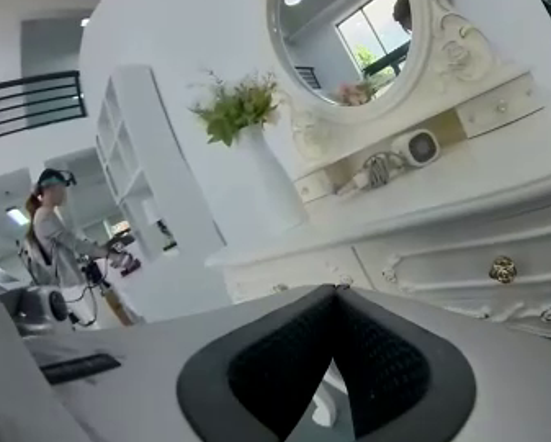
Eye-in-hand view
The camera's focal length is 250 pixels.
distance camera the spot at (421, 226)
Its depth is about 10.1in.
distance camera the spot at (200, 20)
Its depth is about 35.6in.
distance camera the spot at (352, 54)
Its depth is about 22.5in.
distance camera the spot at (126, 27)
Its depth is about 57.1in.
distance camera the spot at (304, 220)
Its depth is about 20.8in.
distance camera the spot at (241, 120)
Its depth is about 18.6in.
